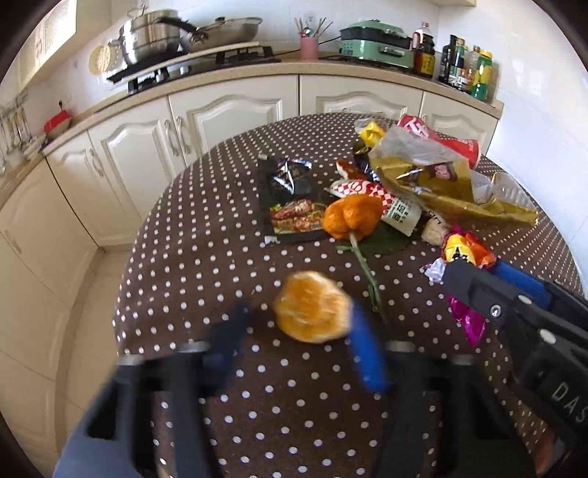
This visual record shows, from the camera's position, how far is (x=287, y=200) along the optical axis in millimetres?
177

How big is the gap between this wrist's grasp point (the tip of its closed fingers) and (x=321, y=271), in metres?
0.027

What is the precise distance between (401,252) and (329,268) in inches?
2.18

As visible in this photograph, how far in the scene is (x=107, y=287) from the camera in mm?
891

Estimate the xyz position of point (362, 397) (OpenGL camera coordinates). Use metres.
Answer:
(0.033, -0.074, -0.089)

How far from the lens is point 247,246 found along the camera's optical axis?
0.155m

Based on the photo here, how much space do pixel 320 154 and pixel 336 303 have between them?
18.6 cm

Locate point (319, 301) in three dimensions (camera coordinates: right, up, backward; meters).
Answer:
(0.012, -0.029, -0.116)

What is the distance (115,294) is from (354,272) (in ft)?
4.038

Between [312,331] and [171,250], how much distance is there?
4.68 inches

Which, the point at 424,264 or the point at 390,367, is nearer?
the point at 390,367

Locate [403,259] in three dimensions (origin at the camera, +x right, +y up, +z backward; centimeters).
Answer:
(7.5, -0.9, -14.6)

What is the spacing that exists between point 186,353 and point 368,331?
73 millimetres

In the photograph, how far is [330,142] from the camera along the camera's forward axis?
26.5 cm

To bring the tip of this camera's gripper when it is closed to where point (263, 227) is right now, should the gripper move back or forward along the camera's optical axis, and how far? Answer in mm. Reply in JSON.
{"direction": "forward", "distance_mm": 35}

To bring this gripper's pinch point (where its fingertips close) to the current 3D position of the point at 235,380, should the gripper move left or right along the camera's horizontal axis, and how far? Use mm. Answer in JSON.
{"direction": "left", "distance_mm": 30}

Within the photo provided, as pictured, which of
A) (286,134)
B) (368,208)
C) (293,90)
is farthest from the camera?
(293,90)

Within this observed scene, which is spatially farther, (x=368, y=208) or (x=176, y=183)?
(x=176, y=183)

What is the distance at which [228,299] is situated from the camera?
0.418 ft

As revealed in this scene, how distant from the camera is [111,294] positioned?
86.6cm

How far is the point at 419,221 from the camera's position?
16.5 cm

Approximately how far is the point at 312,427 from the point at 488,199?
0.650 ft

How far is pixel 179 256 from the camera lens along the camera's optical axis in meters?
0.149

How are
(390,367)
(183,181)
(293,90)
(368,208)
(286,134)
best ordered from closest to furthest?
1. (390,367)
2. (368,208)
3. (183,181)
4. (286,134)
5. (293,90)

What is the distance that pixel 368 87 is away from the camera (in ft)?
1.731

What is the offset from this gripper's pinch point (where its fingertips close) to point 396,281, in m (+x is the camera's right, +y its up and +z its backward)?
(0.066, 0.012, -0.006)

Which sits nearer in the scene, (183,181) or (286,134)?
(183,181)
